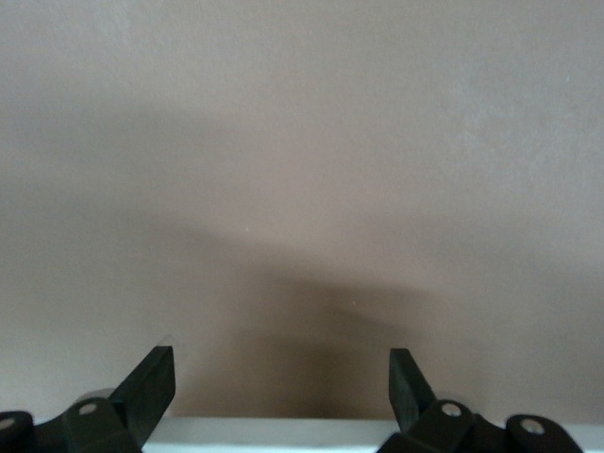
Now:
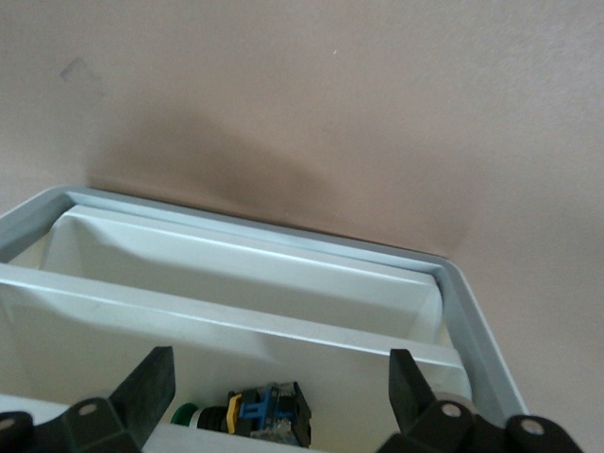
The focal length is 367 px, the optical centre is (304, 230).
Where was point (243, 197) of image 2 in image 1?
[301, 408]
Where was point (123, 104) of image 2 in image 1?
[202, 358]
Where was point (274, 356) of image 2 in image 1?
out of view
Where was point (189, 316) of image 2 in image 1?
out of view
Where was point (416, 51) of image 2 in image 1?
[411, 292]
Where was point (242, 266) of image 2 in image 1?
out of view
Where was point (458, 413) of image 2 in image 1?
on the gripper
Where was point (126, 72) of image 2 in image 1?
[204, 338]
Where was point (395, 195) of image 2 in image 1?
hidden
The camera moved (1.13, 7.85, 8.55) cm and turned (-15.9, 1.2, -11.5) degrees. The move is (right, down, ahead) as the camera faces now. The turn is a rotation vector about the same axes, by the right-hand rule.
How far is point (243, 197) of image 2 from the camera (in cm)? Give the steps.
Same point in image 1: (301, 408)
Lens distortion: small
With the camera's turn undone = (301, 408) rotated by (15.9, -1.2, 11.5) degrees = (271, 291)
Shift in y = 291 − 197 = 94 px
Pixels from centre = 291 − 230 = 61 px
Depth = (focal length × move down − pixels from centre × move ahead) / shift = (367 × 7.85 − 61 × 8.55) / 94 = (2880.95 − 521.55) / 94 = 2359.4 / 94 = 25.1 cm
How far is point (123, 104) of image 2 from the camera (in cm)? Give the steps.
Same point in image 1: (202, 358)
Lens distortion: small
With the camera's turn undone = (202, 358) rotated by (15.9, -1.2, 11.5) degrees = (186, 230)
Shift in y = 230 − 104 = 126 px
Pixels from centre = 230 − 230 = 0 px
Depth = (focal length × move down − pixels from centre × move ahead) / shift = (367 × 7.85 − 0 × 8.55) / 126 = (2880.95 − 0) / 126 = 2880.95 / 126 = 22.9 cm
